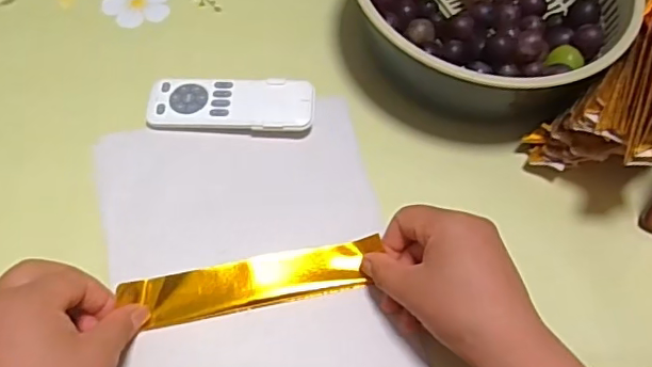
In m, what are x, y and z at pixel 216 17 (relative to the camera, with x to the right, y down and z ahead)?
(-0.095, -0.145, 0.533)

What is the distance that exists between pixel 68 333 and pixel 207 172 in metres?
0.163

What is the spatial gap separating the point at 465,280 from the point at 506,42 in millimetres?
220

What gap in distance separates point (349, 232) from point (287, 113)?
10.4 centimetres

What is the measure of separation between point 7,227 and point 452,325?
310mm

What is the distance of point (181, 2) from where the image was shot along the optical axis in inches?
21.23

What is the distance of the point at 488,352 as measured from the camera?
1.063 feet

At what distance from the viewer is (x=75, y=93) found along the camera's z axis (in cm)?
48.2

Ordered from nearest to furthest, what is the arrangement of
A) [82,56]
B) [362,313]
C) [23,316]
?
1. [23,316]
2. [362,313]
3. [82,56]

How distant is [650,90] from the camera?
0.396 metres

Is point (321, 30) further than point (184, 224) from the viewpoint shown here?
Yes

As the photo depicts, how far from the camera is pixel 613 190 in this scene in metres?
0.451

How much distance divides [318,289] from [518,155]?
19.3 cm

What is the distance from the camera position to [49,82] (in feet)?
1.598

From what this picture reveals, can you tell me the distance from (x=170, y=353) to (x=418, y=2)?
34.6cm

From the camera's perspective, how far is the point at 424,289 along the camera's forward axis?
1.135ft

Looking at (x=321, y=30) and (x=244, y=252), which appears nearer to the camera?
(x=244, y=252)

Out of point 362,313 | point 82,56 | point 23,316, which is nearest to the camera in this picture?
point 23,316

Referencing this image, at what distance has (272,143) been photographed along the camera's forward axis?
0.469 metres

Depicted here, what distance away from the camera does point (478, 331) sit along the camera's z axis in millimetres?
327

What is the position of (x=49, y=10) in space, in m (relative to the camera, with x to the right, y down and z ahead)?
(-0.235, -0.148, 0.526)

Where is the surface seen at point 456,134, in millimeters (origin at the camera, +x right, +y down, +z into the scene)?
(107, -39, 481)
